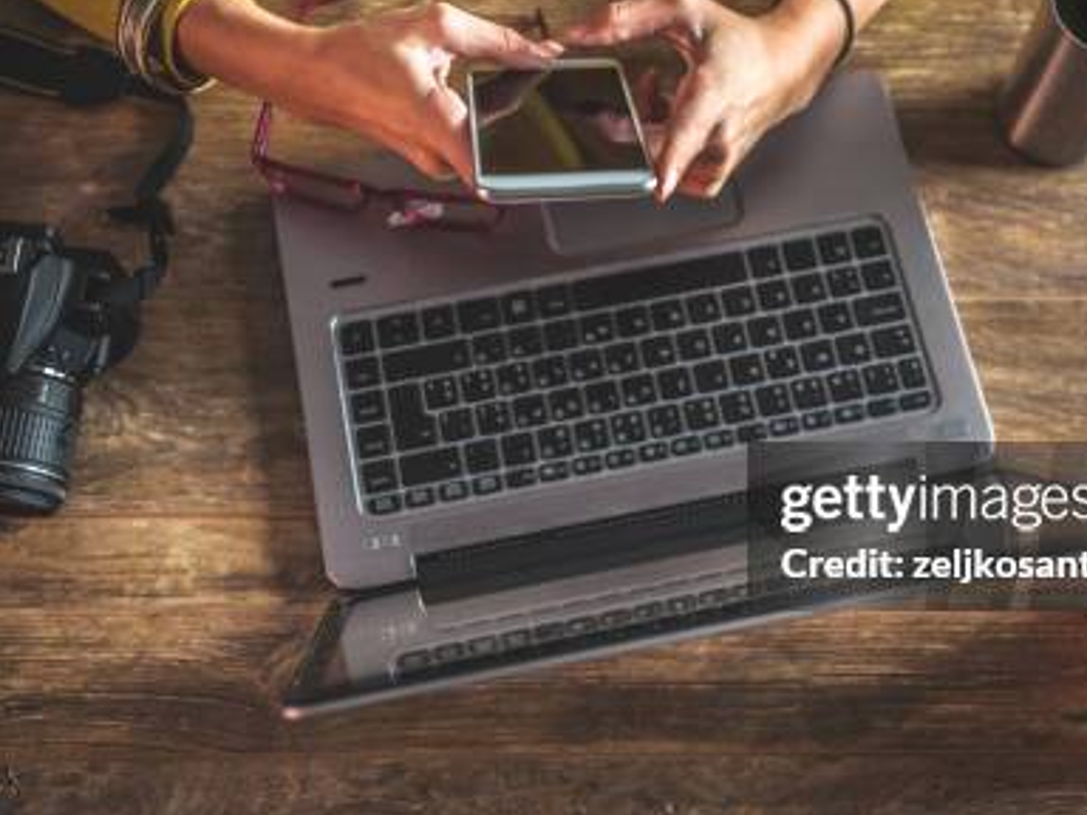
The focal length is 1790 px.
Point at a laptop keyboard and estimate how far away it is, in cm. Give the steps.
Pixel: (624, 366)
Edges: (346, 417), (907, 315)
Apparent size = √((907 − 346)² + (417 − 315)²) = 570 px
Real size ≈ 30.5 cm
Depth = focal length × real size ÷ apparent size = 1790 × 30.5 ÷ 570 = 95.8 cm
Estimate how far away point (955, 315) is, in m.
0.976
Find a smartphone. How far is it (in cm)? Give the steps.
Pixel: (556, 134)
Edges: (471, 120), (646, 148)
Apparent size = √((646 − 471)² + (148 − 120)²) = 177 px
Real size ≈ 9.3 cm
Depth = focal length × real size ÷ apparent size = 1790 × 9.3 ÷ 177 = 94.1 cm
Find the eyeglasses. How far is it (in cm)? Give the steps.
Pixel: (352, 188)
Edges: (261, 103), (476, 230)
Apparent size = √((476 − 261)² + (230 − 103)²) = 250 px
Real size ≈ 13.8 cm
Depth = focal length × real size ÷ apparent size = 1790 × 13.8 ÷ 250 = 98.8 cm
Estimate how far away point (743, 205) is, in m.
1.001
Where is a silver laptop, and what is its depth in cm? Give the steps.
Pixel: (615, 346)
Edges: (304, 420), (938, 261)
Apparent size = √((938 − 304)² + (420 − 261)²) = 654 px
Real size ≈ 35.2 cm
Depth = focal length × real size ÷ apparent size = 1790 × 35.2 ÷ 654 = 96.3 cm
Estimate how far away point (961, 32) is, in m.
1.061
